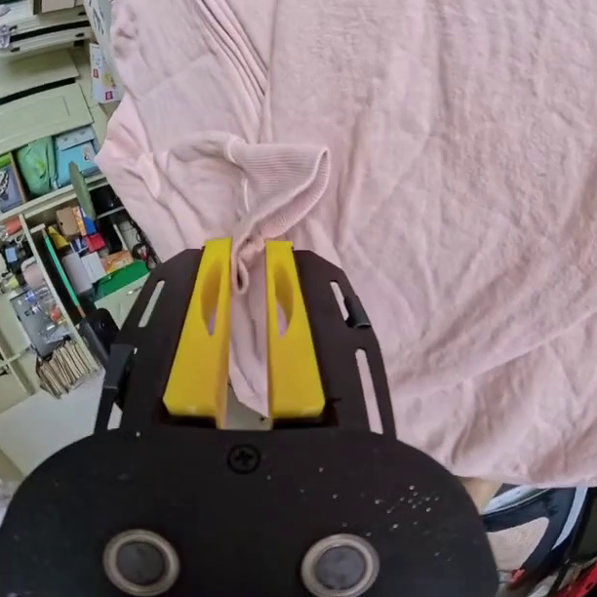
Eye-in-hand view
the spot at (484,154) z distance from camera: 10 cm
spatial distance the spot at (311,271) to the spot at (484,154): 10 cm
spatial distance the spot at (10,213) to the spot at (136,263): 98 cm
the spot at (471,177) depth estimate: 11 cm
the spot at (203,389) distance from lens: 7 cm
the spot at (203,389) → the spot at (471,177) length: 14 cm
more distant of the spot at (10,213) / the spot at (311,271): The spot at (10,213)
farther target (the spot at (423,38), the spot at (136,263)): The spot at (136,263)
